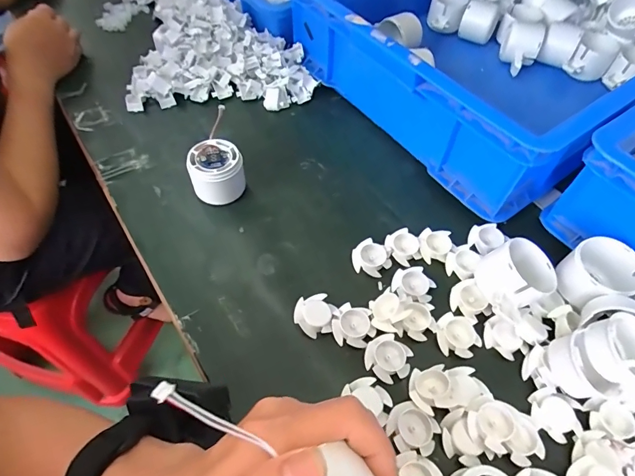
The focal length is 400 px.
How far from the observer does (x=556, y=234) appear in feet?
1.415

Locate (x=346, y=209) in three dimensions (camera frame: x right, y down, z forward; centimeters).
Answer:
(3.4, -3.4, 47.2)

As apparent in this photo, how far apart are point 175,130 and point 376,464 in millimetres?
479

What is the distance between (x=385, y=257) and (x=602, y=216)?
0.708 ft

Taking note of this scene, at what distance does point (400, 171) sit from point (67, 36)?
19.92 inches

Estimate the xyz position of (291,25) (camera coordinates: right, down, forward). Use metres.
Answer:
(-0.039, -0.314, 0.585)

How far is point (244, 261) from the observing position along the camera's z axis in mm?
405

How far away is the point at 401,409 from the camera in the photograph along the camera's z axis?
1.067 feet

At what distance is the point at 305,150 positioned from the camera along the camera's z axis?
51.7 cm

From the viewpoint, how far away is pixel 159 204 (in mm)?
452

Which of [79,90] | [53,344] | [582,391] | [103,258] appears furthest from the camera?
[53,344]

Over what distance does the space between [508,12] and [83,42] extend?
2.210 feet

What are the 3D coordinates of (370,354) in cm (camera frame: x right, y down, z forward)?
(4.8, 10.4, 35.6)

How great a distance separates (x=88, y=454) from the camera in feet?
0.733

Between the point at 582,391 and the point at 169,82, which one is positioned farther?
the point at 169,82

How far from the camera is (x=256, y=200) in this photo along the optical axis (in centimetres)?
46.1

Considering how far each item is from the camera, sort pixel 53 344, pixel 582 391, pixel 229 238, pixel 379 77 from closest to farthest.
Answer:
pixel 582 391 < pixel 229 238 < pixel 379 77 < pixel 53 344

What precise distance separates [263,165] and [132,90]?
0.720 ft

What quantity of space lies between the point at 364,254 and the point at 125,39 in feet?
1.769

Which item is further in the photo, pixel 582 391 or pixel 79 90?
pixel 79 90

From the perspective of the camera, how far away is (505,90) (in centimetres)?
62.8

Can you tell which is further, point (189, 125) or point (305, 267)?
point (189, 125)

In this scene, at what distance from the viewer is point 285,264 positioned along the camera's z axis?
0.414m
